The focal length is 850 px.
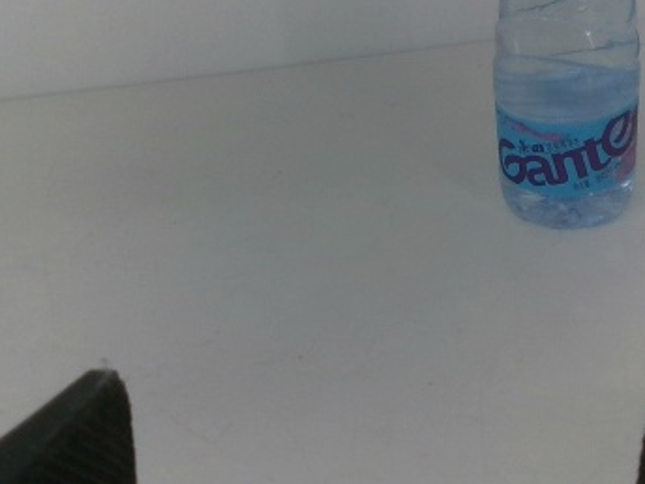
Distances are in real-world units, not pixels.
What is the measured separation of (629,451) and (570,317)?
0.073m

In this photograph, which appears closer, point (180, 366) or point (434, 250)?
point (180, 366)

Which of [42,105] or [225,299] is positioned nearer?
[225,299]

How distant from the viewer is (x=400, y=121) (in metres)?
0.534

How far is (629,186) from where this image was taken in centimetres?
40.5

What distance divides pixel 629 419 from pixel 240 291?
0.602 feet

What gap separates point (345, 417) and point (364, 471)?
1.11 inches

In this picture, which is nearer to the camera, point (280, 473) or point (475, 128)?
point (280, 473)

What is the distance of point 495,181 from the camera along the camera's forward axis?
456 mm

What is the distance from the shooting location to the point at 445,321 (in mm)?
366

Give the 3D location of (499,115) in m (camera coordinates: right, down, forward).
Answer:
(0.084, -0.060, 0.398)

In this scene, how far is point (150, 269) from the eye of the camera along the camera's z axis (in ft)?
1.428

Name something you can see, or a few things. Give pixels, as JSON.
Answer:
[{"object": "water bottle", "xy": [565, 49]}]

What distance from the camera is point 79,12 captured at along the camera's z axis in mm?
609

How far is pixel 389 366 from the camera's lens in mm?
349

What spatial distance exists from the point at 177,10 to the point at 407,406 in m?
0.385

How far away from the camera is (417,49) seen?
0.620 metres

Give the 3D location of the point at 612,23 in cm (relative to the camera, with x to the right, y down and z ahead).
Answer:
(12.4, -9.3, 36.0)
